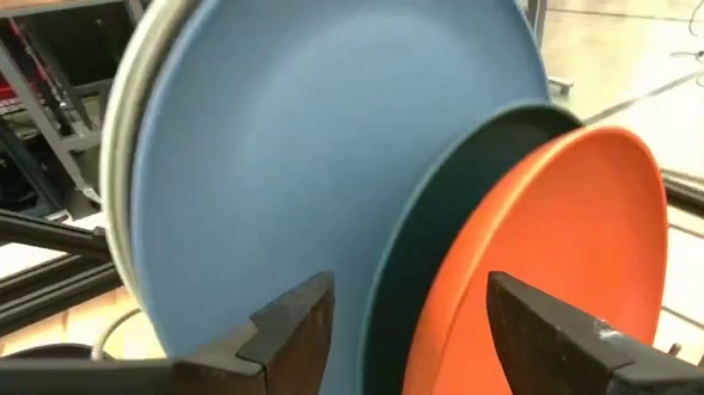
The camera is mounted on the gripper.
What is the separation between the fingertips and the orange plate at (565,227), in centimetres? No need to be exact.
11 centimetres away.
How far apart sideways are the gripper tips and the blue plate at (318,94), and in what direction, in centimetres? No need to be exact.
Looks like 4 centimetres to the left.
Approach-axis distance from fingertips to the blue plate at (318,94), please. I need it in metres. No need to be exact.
0.08 metres in the pointing direction.
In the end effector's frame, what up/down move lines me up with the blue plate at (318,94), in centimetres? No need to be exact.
It's 5 centimetres up in the gripper's frame.
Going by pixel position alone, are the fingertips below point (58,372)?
No.
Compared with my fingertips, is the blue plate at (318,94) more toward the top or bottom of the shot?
The blue plate at (318,94) is closer to the top edge than the fingertips.
